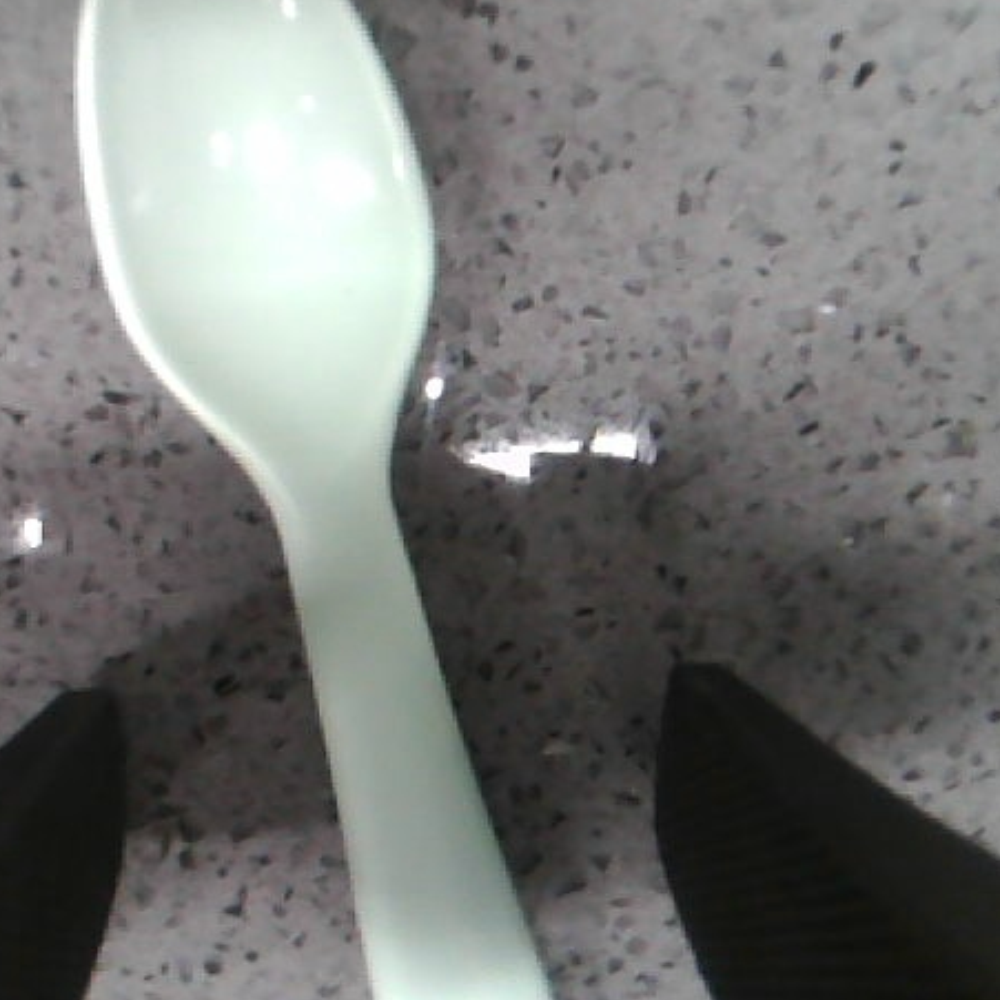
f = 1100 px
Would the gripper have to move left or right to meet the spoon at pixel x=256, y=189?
For the spoon at pixel x=256, y=189, it's left.
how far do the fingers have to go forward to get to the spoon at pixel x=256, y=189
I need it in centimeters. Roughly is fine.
Around 1 centimeter to go.
